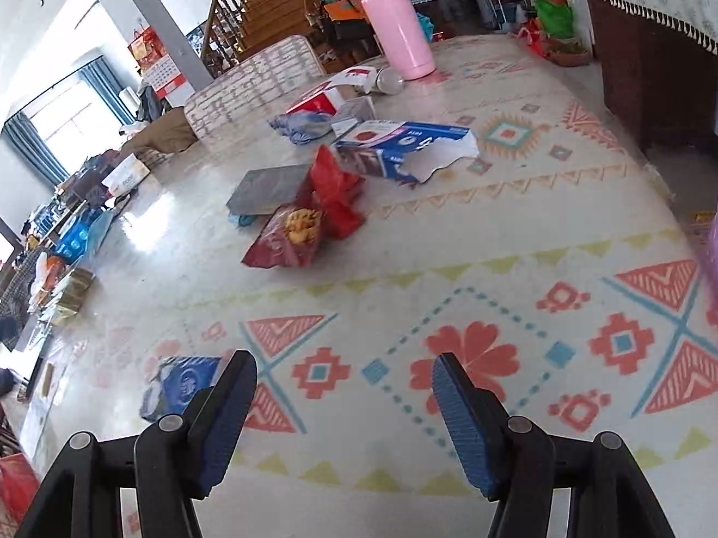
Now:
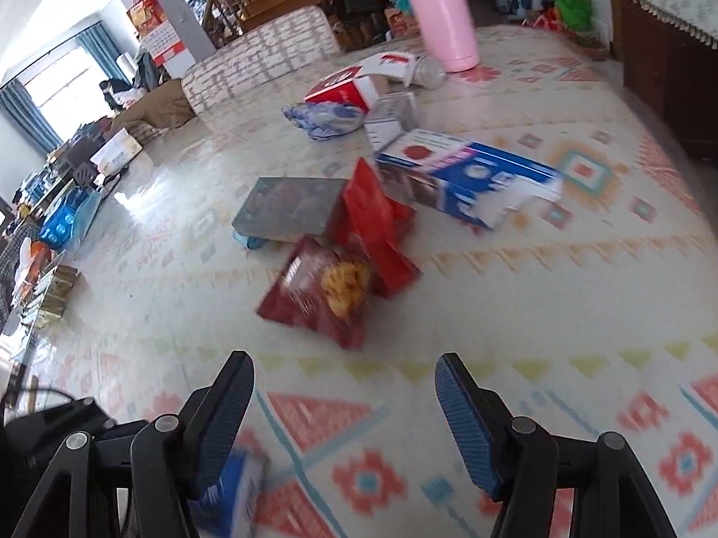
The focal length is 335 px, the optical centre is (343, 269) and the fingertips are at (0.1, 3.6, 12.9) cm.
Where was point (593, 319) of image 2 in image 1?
[507, 233]
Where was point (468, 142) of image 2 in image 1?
[404, 122]
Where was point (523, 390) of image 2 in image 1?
[444, 288]
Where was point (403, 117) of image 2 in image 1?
[360, 115]
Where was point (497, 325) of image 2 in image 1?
[423, 246]
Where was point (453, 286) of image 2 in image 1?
[390, 225]
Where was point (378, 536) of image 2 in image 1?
[326, 415]
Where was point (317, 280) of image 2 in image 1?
[282, 224]
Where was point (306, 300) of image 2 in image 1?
[276, 240]
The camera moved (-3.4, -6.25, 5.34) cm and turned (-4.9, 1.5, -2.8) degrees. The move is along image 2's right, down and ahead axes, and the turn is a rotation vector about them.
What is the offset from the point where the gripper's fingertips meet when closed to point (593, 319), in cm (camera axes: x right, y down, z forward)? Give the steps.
Same point in image 1: (507, 233)
Lens distortion: too large to triangulate
Depth: about 14.2 cm
Right of the camera: about 13.5 cm
Down from the camera: about 2.7 cm
From the fingertips = (right, down, depth) - fingertips = (13.5, 2.7, 14.2) - (0.1, 3.6, 12.9) = (13.4, -0.9, 1.3) cm
Between the fingers? no
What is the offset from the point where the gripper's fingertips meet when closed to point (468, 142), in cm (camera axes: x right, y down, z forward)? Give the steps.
Same point in image 1: (404, 122)
Lens distortion: too large to triangulate
Depth: about 21.3 cm
Right of the camera: about 8.8 cm
Down from the camera: about -9.0 cm
From the fingertips = (right, down, depth) - fingertips = (8.8, -9.0, 21.3) - (0.1, 3.6, 12.9) = (8.7, -12.6, 8.4) cm
Between the fingers? no
